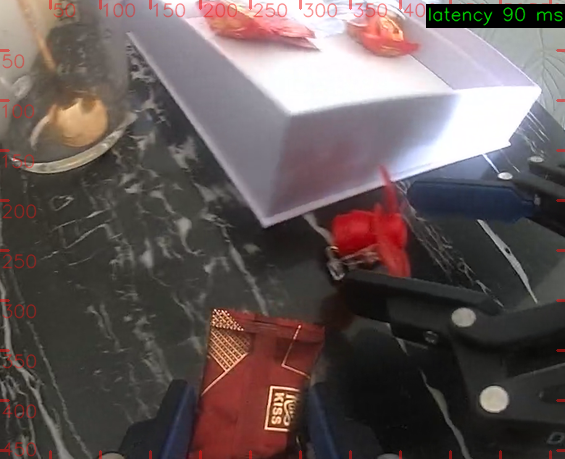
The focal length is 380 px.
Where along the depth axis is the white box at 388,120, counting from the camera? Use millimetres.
152
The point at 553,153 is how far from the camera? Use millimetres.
279
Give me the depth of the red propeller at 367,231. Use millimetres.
139
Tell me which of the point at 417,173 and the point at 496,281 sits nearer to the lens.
point at 496,281
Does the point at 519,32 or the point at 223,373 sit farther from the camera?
point at 519,32
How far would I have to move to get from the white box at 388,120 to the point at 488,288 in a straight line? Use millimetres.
96
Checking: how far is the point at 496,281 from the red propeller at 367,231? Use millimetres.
91
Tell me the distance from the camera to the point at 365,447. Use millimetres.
79
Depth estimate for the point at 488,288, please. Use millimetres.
171
